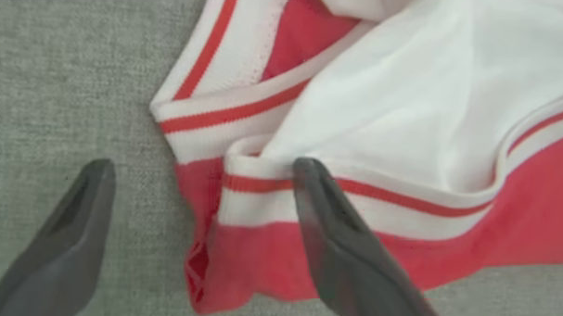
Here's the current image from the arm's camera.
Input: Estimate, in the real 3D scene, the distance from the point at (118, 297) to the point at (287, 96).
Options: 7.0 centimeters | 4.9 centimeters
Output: 7.0 centimeters
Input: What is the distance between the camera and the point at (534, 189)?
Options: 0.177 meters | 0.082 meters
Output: 0.177 meters
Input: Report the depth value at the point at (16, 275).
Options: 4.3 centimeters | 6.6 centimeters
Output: 6.6 centimeters
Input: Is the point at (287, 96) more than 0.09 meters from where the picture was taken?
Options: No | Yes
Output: Yes
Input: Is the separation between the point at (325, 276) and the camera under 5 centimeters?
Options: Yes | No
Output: No
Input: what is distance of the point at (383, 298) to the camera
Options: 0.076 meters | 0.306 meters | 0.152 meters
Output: 0.076 meters
